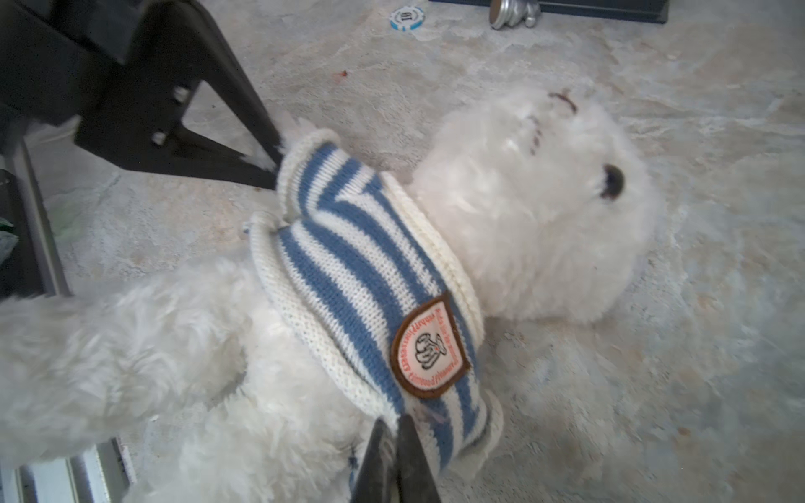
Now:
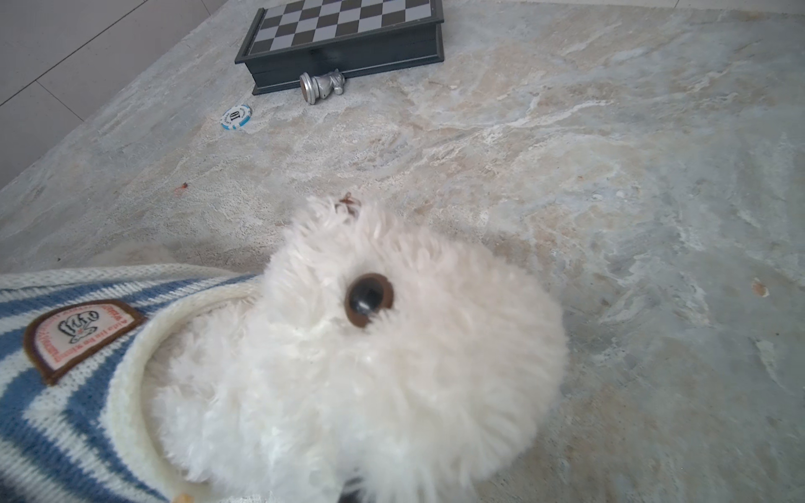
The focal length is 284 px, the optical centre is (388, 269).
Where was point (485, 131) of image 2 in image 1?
[703, 119]
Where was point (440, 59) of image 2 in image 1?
[661, 20]
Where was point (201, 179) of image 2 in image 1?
[361, 72]
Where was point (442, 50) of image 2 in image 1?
[667, 10]
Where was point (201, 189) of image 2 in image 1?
[361, 83]
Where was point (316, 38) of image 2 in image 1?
out of view
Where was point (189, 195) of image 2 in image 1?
[347, 85]
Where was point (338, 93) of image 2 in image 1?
[528, 25]
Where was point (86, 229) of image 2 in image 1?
hidden
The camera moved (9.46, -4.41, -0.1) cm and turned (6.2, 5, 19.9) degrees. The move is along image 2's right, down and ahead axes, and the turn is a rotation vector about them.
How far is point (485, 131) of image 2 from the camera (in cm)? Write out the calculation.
Same point in image 1: (703, 119)
Lens distortion: small, but non-square pixels can throw off triangulation
Depth by eye: about 27.2 cm
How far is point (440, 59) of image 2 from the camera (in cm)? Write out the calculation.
Same point in image 1: (661, 20)
Lens distortion: small, but non-square pixels can throw off triangulation
Depth by eye: about 33.1 cm
